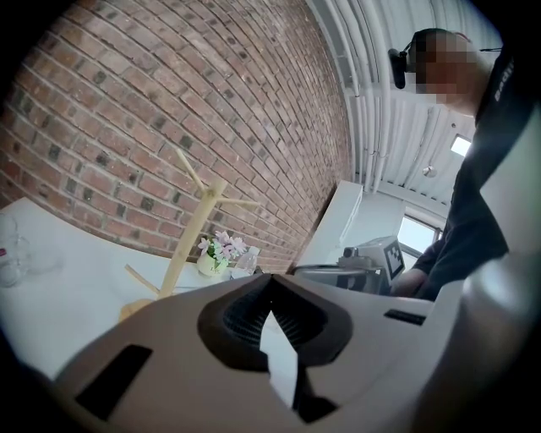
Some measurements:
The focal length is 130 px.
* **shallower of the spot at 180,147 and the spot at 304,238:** spot at 180,147
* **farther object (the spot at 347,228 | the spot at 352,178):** spot at 352,178
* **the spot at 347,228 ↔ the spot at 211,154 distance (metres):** 1.33
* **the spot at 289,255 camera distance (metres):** 1.25
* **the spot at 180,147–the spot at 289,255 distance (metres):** 1.21
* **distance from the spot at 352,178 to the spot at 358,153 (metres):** 0.57
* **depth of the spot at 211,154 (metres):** 0.41
